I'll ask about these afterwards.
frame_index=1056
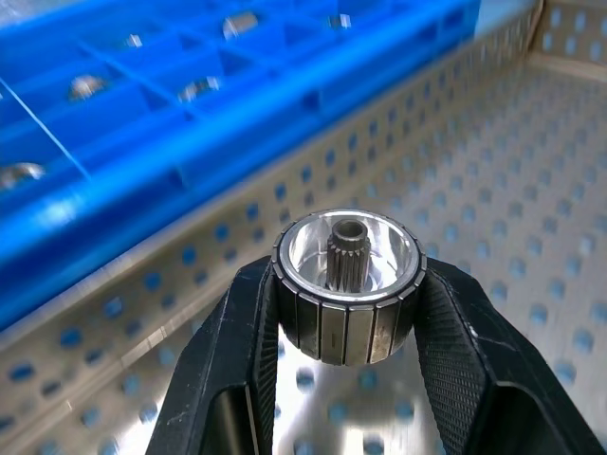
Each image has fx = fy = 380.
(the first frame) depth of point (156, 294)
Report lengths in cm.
13.7 centimetres
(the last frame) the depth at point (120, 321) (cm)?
13.2 centimetres
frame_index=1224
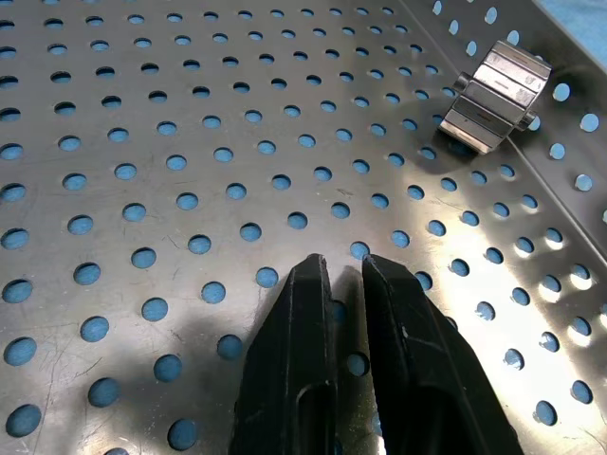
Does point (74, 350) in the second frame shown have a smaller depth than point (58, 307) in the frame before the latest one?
yep
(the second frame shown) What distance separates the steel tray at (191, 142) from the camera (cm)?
12.2 centimetres
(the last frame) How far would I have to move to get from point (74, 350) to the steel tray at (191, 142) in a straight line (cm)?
6.8 centimetres
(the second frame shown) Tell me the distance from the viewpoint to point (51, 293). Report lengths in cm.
9.3 centimetres
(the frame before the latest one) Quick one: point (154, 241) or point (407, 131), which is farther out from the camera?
point (407, 131)
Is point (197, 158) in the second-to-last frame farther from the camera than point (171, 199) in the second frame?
yep
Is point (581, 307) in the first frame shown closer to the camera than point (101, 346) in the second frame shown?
nope
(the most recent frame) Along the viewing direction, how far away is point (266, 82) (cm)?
14.1 centimetres
